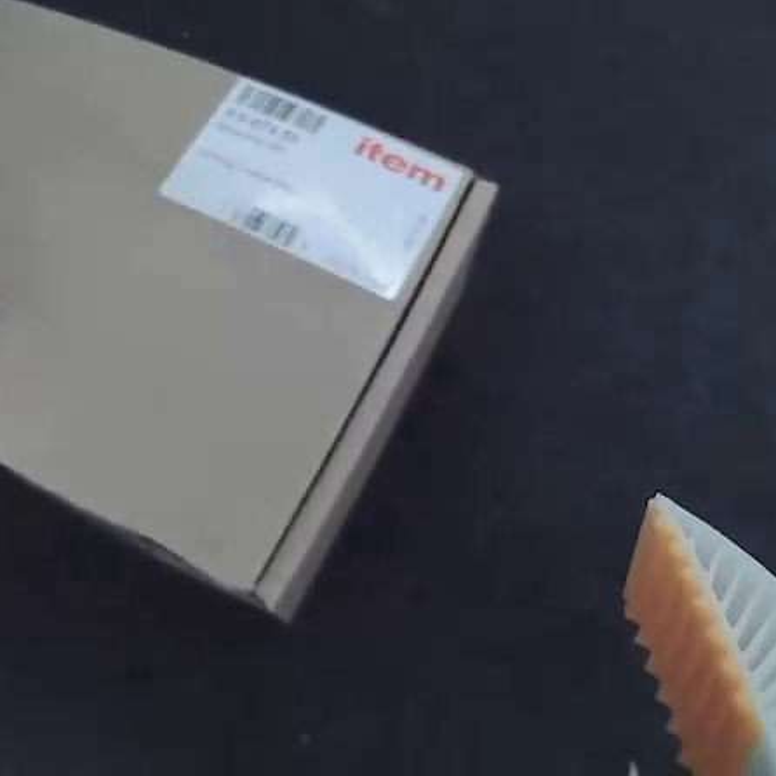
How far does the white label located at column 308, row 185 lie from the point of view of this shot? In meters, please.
0.243
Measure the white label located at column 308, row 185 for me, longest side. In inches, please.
2.7
